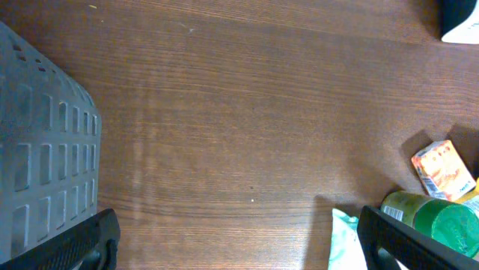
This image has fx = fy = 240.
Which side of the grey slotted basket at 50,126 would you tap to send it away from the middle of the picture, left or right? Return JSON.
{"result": "right"}

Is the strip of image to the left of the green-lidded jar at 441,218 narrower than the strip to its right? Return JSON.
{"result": "no"}

